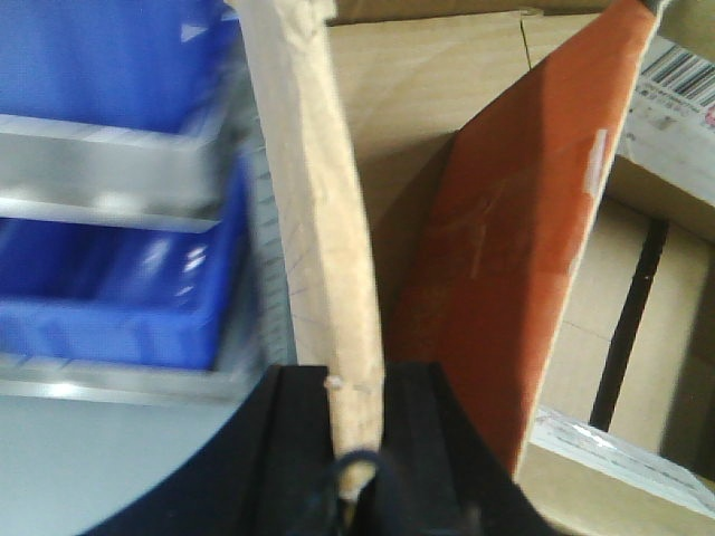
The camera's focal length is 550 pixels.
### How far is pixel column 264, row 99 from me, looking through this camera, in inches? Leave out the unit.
5.6

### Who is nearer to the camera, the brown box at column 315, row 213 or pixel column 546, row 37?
brown box at column 315, row 213

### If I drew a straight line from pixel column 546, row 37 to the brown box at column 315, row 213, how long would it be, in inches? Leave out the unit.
11.0

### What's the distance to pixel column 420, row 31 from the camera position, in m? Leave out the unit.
0.322

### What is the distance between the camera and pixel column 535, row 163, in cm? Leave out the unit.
20.7

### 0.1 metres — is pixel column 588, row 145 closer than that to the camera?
no

